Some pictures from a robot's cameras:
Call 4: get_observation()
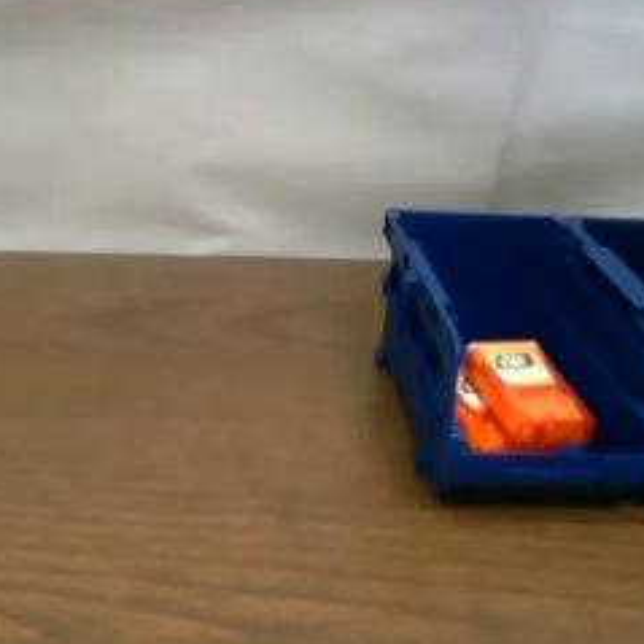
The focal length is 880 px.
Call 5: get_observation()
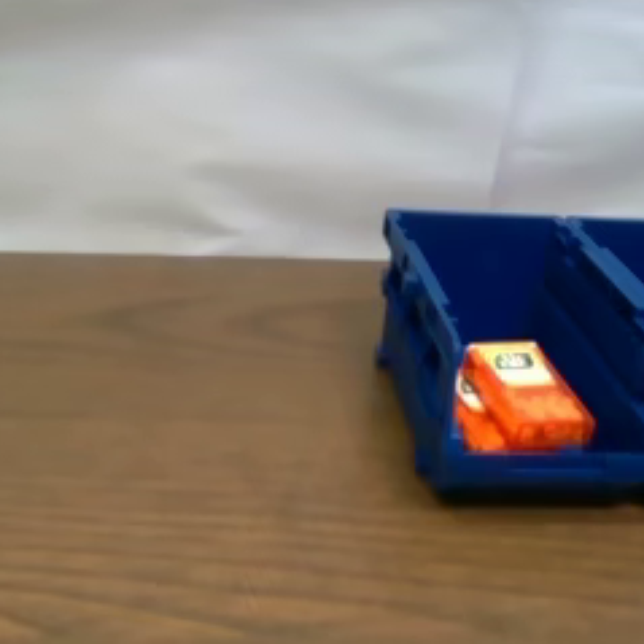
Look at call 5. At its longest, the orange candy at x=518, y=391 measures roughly 6.1 cm.
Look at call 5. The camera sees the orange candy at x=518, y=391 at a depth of 38.5 cm.
